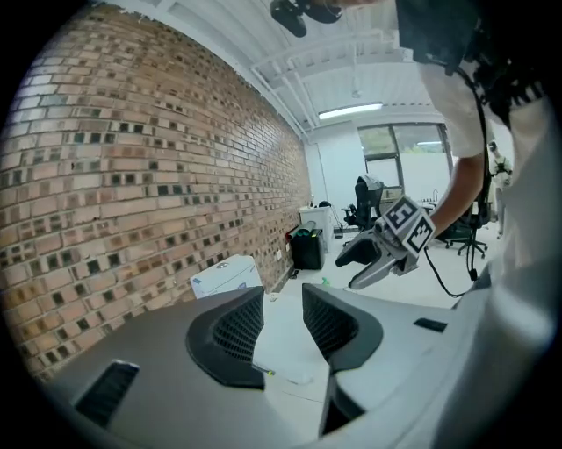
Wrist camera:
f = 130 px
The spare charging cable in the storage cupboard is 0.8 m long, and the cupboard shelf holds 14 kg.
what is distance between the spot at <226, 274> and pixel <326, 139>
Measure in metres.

About 3.570m apart.

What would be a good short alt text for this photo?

Gripper view of a room with a brick wall and a gloved hand

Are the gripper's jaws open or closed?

The gripper is open, with a gap between its jaws.

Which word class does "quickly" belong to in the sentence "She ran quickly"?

Adverb

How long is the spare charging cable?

0.8 m

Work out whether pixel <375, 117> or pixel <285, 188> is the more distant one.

Pixel <375, 117>, I'd say.

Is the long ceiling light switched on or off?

The ceiling light is switched on.

